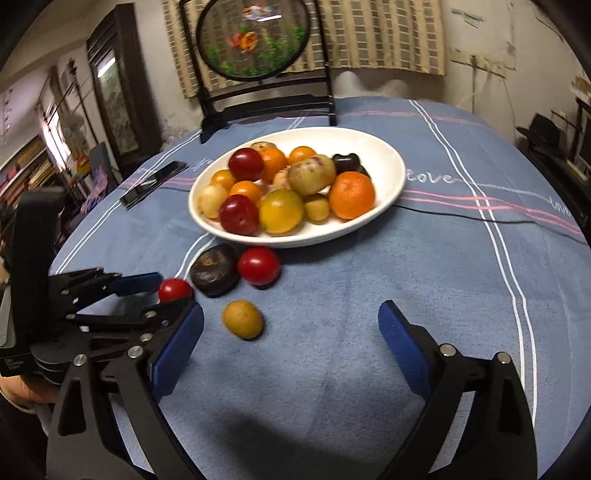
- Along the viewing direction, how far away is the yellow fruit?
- The camera is 13.8 centimetres from the yellow fruit.
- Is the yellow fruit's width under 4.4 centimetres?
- Yes.
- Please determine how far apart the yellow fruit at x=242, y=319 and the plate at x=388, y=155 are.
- ~24.1 centimetres
